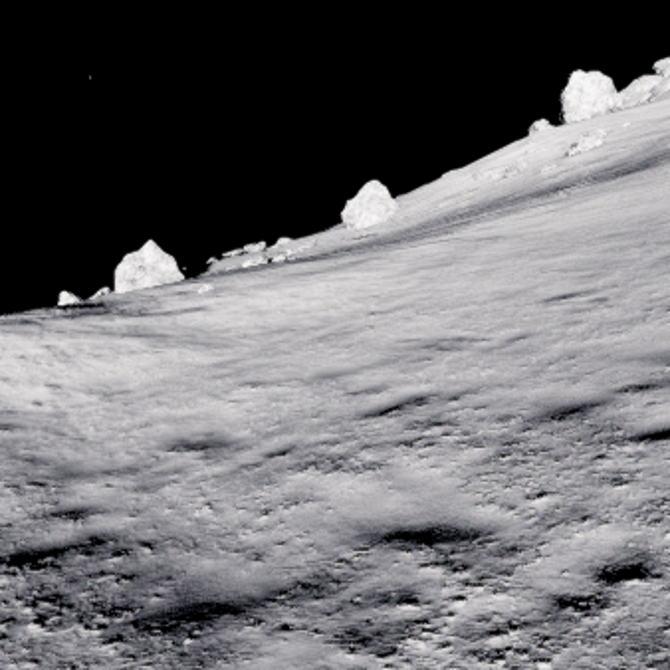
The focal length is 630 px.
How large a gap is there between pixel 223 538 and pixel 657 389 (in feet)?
14.6

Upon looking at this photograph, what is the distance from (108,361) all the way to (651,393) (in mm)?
10148

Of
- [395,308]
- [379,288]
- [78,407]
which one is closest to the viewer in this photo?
[78,407]

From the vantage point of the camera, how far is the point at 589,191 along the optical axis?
23211 millimetres

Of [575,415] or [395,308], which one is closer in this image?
[575,415]

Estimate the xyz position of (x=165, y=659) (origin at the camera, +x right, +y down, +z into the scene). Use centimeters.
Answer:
(-107, 205, 370)

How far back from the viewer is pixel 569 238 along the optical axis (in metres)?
15.8

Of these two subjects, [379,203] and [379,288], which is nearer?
[379,288]

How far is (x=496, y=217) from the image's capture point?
2325 centimetres

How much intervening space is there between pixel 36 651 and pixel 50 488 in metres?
3.63

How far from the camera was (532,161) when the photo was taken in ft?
123

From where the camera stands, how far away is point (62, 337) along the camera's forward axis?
14.7m

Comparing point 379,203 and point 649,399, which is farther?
point 379,203

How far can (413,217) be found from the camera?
123 feet

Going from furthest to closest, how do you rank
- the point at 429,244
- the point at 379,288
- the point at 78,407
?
the point at 429,244 > the point at 379,288 > the point at 78,407

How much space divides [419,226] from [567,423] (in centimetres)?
2642

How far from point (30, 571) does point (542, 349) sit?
21.8 ft

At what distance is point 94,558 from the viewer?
5.35 m

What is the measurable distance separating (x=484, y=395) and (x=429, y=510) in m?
2.67

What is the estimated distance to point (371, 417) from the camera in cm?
768

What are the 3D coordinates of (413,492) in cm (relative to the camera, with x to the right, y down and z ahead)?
(67, 139, 546)

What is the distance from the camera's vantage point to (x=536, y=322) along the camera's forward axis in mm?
9981

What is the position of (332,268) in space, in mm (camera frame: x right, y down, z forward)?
(-150, -1881, 19559)
